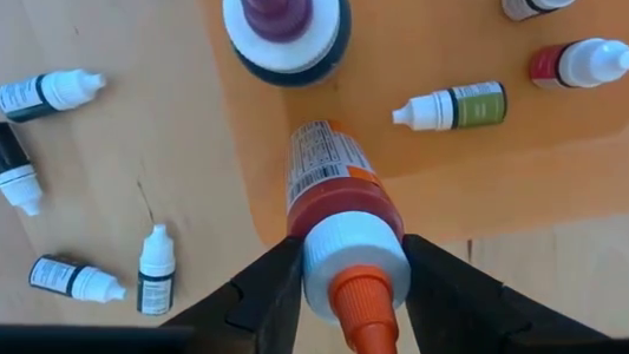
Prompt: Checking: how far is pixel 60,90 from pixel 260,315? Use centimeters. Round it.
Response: 17 centimetres

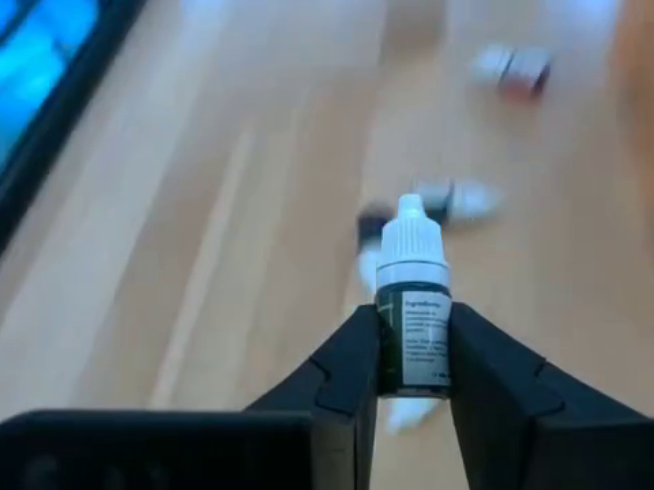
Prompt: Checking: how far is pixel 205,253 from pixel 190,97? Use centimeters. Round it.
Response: 15 centimetres

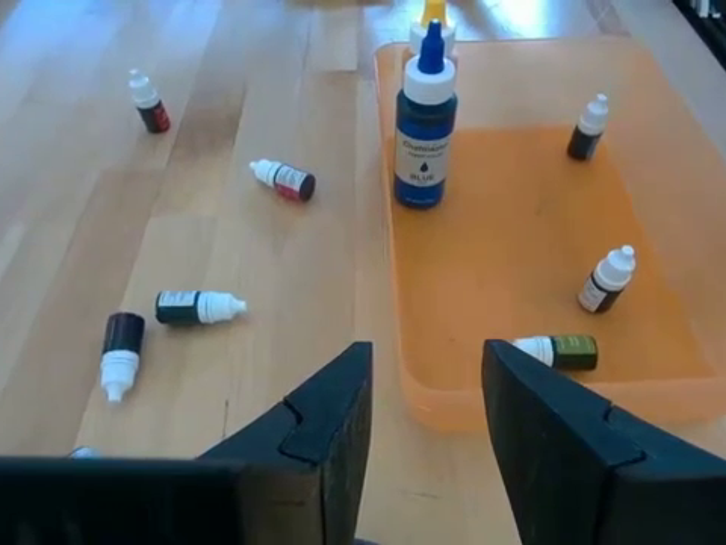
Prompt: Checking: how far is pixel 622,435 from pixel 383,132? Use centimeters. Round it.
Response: 32 centimetres

